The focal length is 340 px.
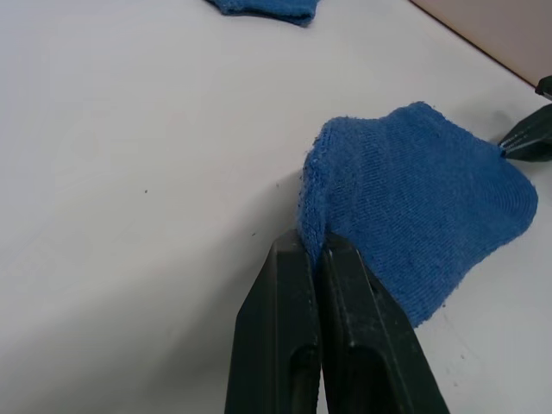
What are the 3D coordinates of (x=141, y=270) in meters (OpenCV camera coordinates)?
(-0.044, 0.022, 0.113)

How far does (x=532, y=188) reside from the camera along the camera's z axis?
17.6 cm

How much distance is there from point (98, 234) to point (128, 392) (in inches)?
2.03

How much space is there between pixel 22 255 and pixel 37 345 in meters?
0.029

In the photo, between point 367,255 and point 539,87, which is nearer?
point 367,255

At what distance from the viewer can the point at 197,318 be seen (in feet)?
0.357

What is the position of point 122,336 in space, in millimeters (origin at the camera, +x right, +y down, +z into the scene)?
(-45, 39, 100)

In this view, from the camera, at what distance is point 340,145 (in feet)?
0.381

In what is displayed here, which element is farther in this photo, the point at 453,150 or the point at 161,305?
the point at 453,150

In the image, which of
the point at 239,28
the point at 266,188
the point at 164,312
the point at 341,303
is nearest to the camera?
the point at 341,303

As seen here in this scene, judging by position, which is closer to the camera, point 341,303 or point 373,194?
point 341,303

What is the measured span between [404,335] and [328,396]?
0.065 ft

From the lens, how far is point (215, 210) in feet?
0.446

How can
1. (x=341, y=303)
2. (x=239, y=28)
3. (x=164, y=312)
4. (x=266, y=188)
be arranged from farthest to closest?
1. (x=239, y=28)
2. (x=266, y=188)
3. (x=164, y=312)
4. (x=341, y=303)

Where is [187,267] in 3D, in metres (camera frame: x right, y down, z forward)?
(-0.030, 0.022, 0.118)

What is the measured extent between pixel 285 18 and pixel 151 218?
20.6 centimetres

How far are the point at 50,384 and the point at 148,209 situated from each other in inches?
2.40

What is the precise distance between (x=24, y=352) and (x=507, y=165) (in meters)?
0.227

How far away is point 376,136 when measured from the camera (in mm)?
140

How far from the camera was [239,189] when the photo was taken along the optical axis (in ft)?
0.477

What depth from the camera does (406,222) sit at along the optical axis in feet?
0.423

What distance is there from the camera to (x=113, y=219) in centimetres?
12.0

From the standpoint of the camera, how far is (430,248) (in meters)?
0.129
